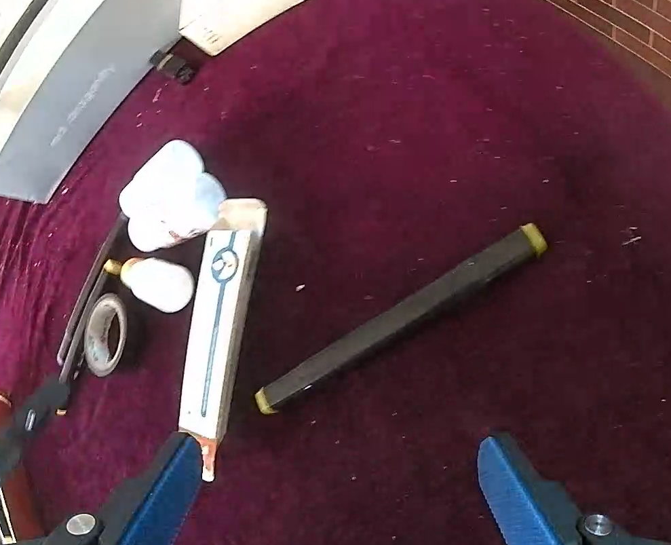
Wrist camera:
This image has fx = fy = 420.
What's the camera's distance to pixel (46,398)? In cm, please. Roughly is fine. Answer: About 20 cm.
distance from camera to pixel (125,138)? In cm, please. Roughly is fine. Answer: About 34 cm.
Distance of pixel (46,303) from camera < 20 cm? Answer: Nope.
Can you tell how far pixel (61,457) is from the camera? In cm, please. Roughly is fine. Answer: About 29 cm.
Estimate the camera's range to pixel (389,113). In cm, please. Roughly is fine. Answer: About 21 cm.
